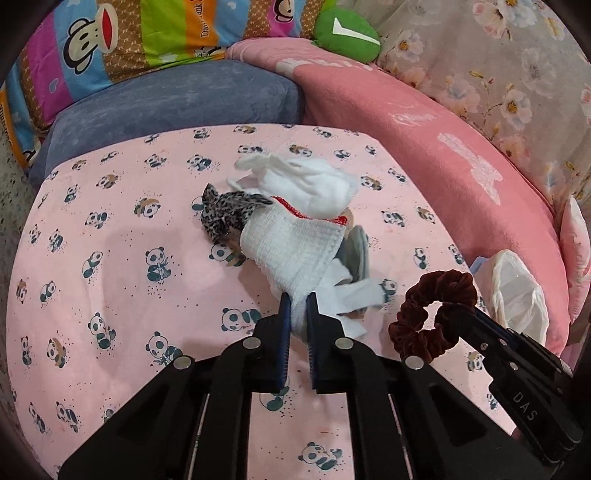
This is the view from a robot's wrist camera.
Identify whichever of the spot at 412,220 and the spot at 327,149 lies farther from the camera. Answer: The spot at 327,149 is farther.
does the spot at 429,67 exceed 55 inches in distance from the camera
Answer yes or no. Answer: no
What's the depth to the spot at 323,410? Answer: 5.8 inches.
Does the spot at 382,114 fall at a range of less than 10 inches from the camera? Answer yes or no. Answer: no
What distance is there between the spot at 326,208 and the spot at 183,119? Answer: It's about 16.1 inches.
